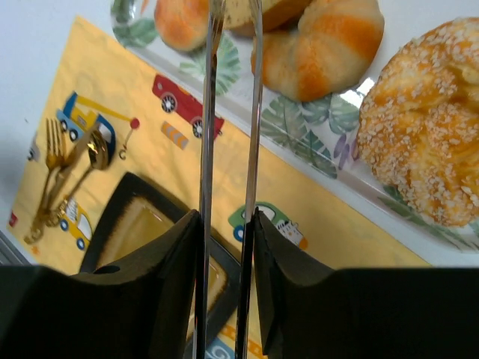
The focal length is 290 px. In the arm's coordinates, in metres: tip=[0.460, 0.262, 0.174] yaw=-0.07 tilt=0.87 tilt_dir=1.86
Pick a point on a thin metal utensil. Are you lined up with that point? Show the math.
Thin metal utensil: at (247, 263)
Going straight down, the gripper lands at: (292, 189)
Gap right in the picture ~ 0.014 m, ignoring height (the point only appears left of the landing spot because of the viewpoint)
Gap up in the picture ~ -0.020 m
Picture right, in the arm's axes = (cos(yaw), sin(yaw)) = (cos(-0.07), sin(-0.07)) = (0.998, -0.070)
Picture up, in the arm's axes = (-sin(yaw), cos(yaw)) = (0.070, 0.998)
Move = gap right * picture right + gap up * picture up = 0.014 * (0.998, -0.070) + (-0.020) * (0.070, 0.998) = (0.013, -0.021) m
Goal = tip + move = (0.460, 0.262) + (0.013, -0.021) = (0.473, 0.241) m
Length of the move = sqrt(0.013**2 + (-0.021)**2) = 0.025 m
Lined up (within 0.02 m)? 0.025 >= 0.02, so no
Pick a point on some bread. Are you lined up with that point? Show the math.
Bread: at (418, 134)
Going straight down, the gripper lands at: (292, 189)
Gap right in the picture ~ 0.093 m
Gap up in the picture ~ 0.045 m
Picture right, in the arm's axes = (cos(yaw), sin(yaw)) = (cos(-0.07), sin(-0.07)) = (0.998, -0.070)
Picture up, in the arm's axes = (-sin(yaw), cos(yaw)) = (0.070, 0.998)
Move = gap right * picture right + gap up * picture up = 0.093 * (0.998, -0.070) + 0.045 * (0.070, 0.998) = (0.096, 0.038) m
Goal = tip + move = (0.460, 0.262) + (0.096, 0.038) = (0.556, 0.300) m
Length of the move = sqrt(0.096**2 + 0.038**2) = 0.103 m
Lined up (within 0.02 m)? 0.103 >= 0.02, so no
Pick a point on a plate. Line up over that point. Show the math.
Plate: at (138, 213)
Going straight down, the gripper lands at: (292, 189)
Gap right in the picture ~ -0.189 m
Gap up in the picture ~ -0.040 m
Picture right, in the arm's axes = (cos(yaw), sin(yaw)) = (cos(-0.07), sin(-0.07)) = (0.998, -0.070)
Picture up, in the arm's axes = (-sin(yaw), cos(yaw)) = (0.070, 0.998)
Move = gap right * picture right + gap up * picture up = -0.189 * (0.998, -0.070) + (-0.040) * (0.070, 0.998) = (-0.191, -0.027) m
Goal = tip + move = (0.460, 0.262) + (-0.191, -0.027) = (0.269, 0.235) m
Length of the move = sqrt((-0.191)**2 + (-0.027)**2) = 0.193 m
Lined up already (within 0.02 m)? 0.193 >= 0.02, so no
